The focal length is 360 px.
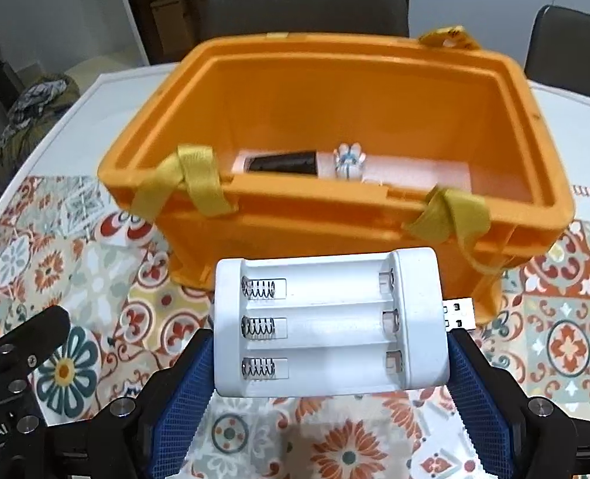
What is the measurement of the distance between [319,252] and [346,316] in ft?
0.399

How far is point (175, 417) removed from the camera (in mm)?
81

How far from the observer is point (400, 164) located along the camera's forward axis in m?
0.360

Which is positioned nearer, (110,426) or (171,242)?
(110,426)

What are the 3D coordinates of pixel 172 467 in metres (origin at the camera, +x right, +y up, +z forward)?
(-0.032, -0.057, 0.074)

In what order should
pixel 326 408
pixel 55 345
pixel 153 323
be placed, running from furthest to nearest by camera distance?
pixel 153 323, pixel 326 408, pixel 55 345

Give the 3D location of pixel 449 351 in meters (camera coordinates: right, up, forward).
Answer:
(0.048, -0.036, 0.103)

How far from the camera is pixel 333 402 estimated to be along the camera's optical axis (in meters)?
0.253

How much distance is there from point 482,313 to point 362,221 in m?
0.148

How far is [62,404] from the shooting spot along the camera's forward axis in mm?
270

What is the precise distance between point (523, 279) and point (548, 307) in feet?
0.119

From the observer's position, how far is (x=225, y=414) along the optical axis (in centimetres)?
25.7

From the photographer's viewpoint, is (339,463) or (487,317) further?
(487,317)

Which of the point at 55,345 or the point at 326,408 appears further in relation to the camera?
the point at 326,408

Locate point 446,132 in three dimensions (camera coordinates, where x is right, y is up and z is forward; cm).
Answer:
(14.7, 10.6, 32.1)

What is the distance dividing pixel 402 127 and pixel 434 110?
0.126 ft

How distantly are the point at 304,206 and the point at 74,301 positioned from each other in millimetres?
295

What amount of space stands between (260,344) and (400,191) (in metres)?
0.103

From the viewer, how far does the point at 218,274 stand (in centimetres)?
12.1

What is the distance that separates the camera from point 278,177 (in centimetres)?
18.7

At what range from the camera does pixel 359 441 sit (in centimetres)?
23.3

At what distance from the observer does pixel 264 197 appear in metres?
0.192

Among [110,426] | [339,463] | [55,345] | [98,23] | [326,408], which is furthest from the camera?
[98,23]
